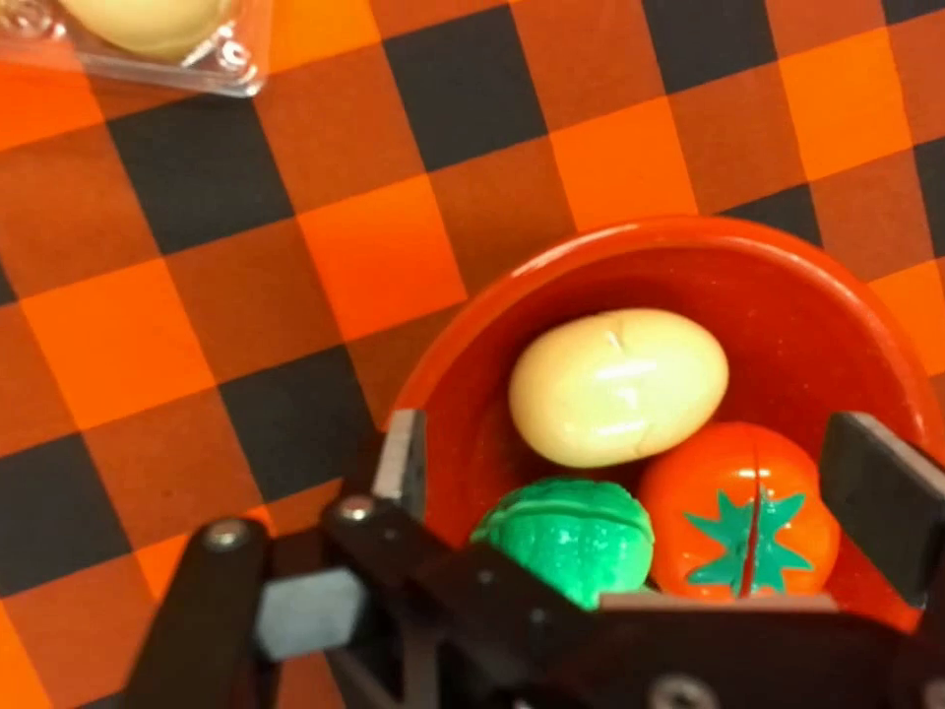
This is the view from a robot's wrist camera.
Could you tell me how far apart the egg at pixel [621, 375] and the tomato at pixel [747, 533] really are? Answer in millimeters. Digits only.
63
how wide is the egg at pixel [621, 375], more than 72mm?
nope
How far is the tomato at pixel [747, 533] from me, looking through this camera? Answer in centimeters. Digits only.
21.3
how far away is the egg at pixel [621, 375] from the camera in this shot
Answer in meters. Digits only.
0.199
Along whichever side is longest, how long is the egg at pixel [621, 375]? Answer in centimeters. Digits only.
6.4
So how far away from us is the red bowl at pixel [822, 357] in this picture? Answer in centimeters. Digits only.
21.6
